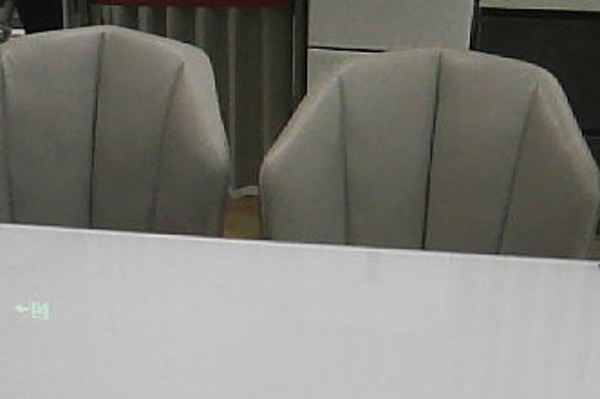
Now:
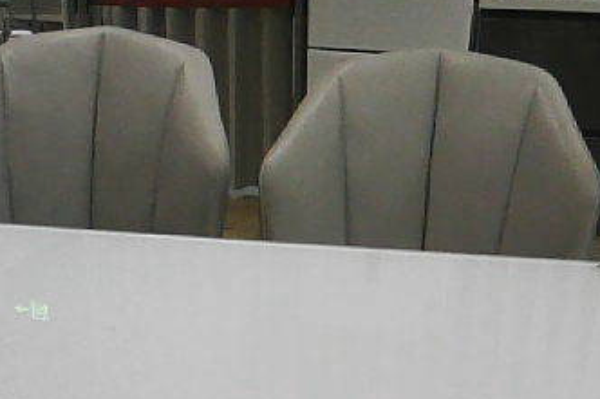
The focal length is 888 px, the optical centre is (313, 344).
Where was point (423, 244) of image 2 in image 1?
[424, 244]
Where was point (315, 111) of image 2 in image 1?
[315, 110]
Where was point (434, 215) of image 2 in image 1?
[435, 215]
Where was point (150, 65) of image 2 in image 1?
[150, 65]
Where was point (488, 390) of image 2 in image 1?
[489, 390]
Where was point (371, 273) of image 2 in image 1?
[371, 272]
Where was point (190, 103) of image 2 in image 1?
[190, 103]
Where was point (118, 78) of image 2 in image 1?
[118, 77]
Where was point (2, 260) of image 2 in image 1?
[2, 260]
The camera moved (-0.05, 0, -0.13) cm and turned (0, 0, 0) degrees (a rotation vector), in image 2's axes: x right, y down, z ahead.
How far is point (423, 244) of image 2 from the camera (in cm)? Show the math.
In image 1: (424, 244)
Lens distortion: small
With the camera's turn undone = (424, 244) rotated by (0, 0, 0) degrees = (424, 244)
Shift in x = 424 - 423 = 1 px, too small to triangulate
Estimated depth ≈ 137.0 cm
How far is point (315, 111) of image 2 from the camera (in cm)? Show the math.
In image 1: (315, 110)
Lens distortion: small
With the camera's turn undone = (315, 110) rotated by (0, 0, 0) degrees = (315, 110)
Shift in y = 110 - 111 = -1 px, too small to triangulate
Estimated depth ≈ 130.1 cm
